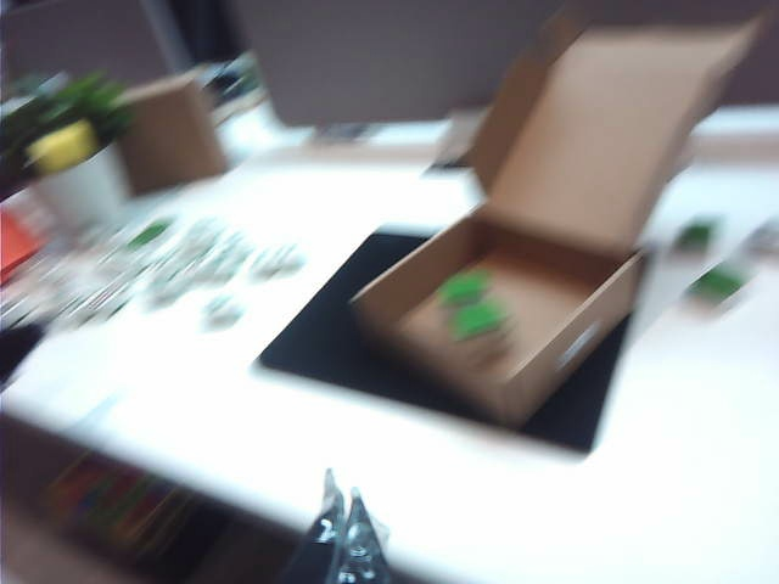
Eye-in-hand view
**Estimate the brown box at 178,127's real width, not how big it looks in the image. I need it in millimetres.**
184 mm

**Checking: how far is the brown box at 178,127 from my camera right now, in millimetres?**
1046 mm

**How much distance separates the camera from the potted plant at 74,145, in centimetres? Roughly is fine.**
91 cm

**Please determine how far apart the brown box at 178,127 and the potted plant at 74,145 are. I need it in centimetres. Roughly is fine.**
19 cm

